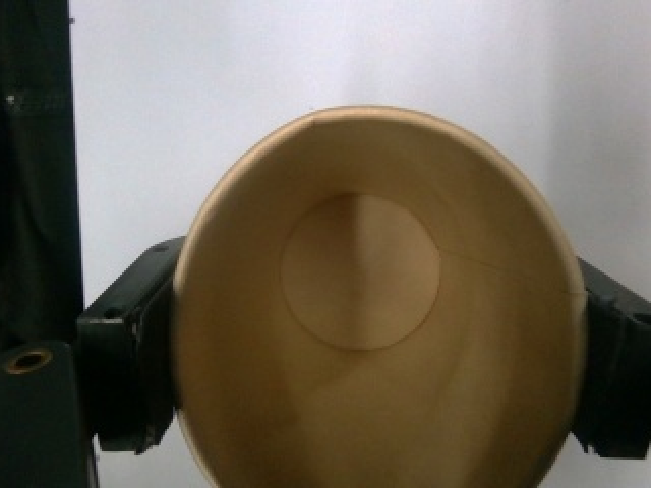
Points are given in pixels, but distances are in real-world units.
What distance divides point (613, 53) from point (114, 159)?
0.679 ft

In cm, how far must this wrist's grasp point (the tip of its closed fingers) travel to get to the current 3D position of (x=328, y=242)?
3.4

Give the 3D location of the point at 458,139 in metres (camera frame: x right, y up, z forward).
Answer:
(0.019, 0.015, 0.063)

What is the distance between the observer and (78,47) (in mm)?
189

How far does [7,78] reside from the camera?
0.569ft

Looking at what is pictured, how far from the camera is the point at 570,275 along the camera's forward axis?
0.218 feet

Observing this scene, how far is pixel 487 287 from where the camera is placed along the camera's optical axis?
9.5cm

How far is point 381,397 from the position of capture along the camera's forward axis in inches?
4.46

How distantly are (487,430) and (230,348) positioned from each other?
5.0 centimetres

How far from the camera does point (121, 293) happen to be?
0.069 m

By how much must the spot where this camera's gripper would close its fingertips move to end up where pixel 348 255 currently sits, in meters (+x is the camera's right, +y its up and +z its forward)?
(0.003, 0.003, 0.034)

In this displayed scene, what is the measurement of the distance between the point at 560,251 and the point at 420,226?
0.073m

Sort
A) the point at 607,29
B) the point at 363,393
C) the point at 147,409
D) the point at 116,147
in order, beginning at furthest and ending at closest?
1. the point at 116,147
2. the point at 607,29
3. the point at 363,393
4. the point at 147,409

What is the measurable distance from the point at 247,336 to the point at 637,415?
0.069m

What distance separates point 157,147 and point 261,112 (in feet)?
0.159

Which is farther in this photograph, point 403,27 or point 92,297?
point 92,297

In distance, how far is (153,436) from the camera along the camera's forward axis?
0.225ft

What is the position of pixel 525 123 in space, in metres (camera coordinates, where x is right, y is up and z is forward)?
(0.078, 0.047, 0.176)

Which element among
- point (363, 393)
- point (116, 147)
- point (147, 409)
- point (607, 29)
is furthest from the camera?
point (116, 147)

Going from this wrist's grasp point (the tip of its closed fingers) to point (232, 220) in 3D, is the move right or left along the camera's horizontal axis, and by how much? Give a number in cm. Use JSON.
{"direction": "left", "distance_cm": 2.0}

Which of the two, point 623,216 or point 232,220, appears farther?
point 623,216

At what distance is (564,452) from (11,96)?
10.70 inches

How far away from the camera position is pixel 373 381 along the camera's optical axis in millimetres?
126

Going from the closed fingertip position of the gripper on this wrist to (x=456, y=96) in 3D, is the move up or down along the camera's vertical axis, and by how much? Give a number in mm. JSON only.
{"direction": "up", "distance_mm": 65}

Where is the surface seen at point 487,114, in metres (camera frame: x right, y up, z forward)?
(0.064, 0.051, 0.177)

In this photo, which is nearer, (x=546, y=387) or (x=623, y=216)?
(x=546, y=387)

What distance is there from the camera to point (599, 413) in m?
0.069
